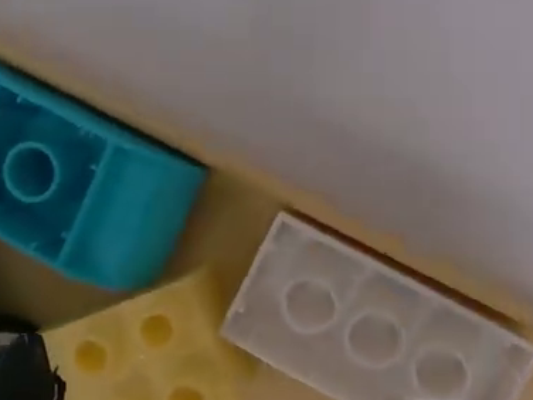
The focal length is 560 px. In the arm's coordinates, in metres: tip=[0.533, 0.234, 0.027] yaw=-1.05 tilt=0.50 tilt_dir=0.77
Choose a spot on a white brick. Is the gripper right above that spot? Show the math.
White brick: pixel (379, 338)
Where the gripper would land: (325, 325)
Offset right in the image: about 0.011 m
Offset up in the image: about -0.003 m
Image right, in the arm's axes = (cos(yaw), sin(yaw)) = (cos(-1.05), sin(-1.05)) = (0.498, -0.867)
Image up, in the arm's axes = (-sin(yaw), cos(yaw)) = (0.867, 0.498)
Move = offset right * image right + offset up * image up = 0.011 * (0.498, -0.867) + (-0.003) * (0.867, 0.498) = (0.003, -0.011) m
Goal = tip + move = (0.533, 0.234) + (0.003, -0.011) = (0.536, 0.223) m
Length of the move = sqrt(0.003^2 + (-0.011)^2) = 0.011 m
Lined up (within 0.02 m)? 0.011 < 0.02, so yes
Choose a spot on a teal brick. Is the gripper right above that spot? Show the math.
Teal brick: pixel (60, 179)
Where the gripper would land: (325, 325)
Offset right in the image: about -0.056 m
Offset up in the image: about 0.033 m
Image right, in the arm's axes = (cos(yaw), sin(yaw)) = (cos(-1.05), sin(-1.05)) = (0.498, -0.867)
Image up, in the arm's axes = (-sin(yaw), cos(yaw)) = (0.867, 0.498)
Move = offset right * image right + offset up * image up = -0.056 * (0.498, -0.867) + 0.033 * (0.867, 0.498) = (0.001, 0.065) m
Goal = tip + move = (0.533, 0.234) + (0.001, 0.065) = (0.534, 0.299) m
Length of the move = sqrt(0.001^2 + 0.065^2) = 0.065 m
Lined up (within 0.02 m)? 0.065 >= 0.02, so no
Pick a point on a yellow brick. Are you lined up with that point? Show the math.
Yellow brick: pixel (139, 365)
Where the gripper would land: (325, 325)
Offset right in the image: about -0.040 m
Offset up in the image: about -0.008 m
Image right, in the arm's axes = (cos(yaw), sin(yaw)) = (cos(-1.05), sin(-1.05)) = (0.498, -0.867)
Image up, in the arm's axes = (-sin(yaw), cos(yaw)) = (0.867, 0.498)
Move = offset right * image right + offset up * image up = -0.040 * (0.498, -0.867) + (-0.008) * (0.867, 0.498) = (-0.027, 0.031) m
Goal = tip + move = (0.533, 0.234) + (-0.027, 0.031) = (0.506, 0.265) m
Length of the move = sqrt((-0.027)^2 + 0.031^2) = 0.041 m
Lined up (within 0.02 m)? 0.041 >= 0.02, so no
